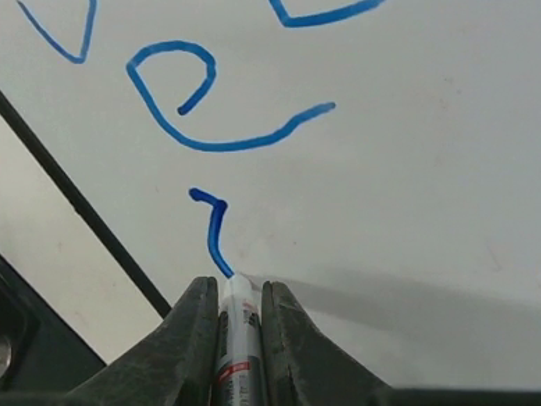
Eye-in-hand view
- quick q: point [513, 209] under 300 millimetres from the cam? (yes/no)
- yes
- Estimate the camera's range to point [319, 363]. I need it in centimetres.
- 9.0 centimetres
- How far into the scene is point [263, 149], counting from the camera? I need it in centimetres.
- 16.3 centimetres
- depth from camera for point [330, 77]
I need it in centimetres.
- 14.9 centimetres
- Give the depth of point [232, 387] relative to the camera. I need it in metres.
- 0.097 metres
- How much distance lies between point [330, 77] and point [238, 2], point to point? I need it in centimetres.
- 2.9 centimetres
